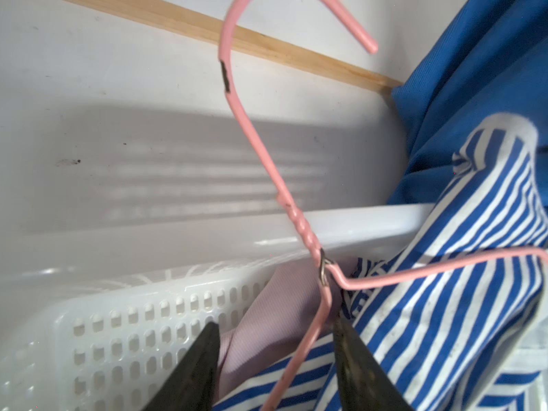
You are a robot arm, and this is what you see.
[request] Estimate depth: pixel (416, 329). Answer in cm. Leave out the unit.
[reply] 11.6
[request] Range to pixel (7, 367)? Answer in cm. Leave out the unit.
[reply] 10.7
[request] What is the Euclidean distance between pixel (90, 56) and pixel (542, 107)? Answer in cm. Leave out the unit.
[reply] 30.9
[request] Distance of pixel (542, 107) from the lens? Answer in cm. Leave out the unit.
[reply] 15.7
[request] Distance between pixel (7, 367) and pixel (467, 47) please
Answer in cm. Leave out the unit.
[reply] 36.4
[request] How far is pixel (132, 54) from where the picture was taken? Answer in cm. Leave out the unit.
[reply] 16.5
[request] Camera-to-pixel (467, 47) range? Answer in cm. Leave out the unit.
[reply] 19.8
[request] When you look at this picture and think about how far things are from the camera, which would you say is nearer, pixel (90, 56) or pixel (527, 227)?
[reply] pixel (527, 227)
